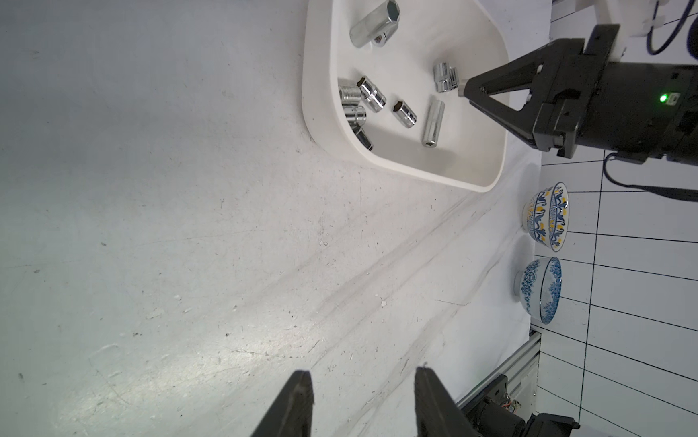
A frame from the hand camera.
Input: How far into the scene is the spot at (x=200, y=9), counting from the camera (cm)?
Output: About 17.7 cm from the camera.
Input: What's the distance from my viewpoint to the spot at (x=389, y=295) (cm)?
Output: It's about 30.9 cm away.
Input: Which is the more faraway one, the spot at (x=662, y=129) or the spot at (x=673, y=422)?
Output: That's the spot at (x=673, y=422).
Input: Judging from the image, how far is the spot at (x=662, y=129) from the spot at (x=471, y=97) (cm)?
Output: I get 12.1 cm.
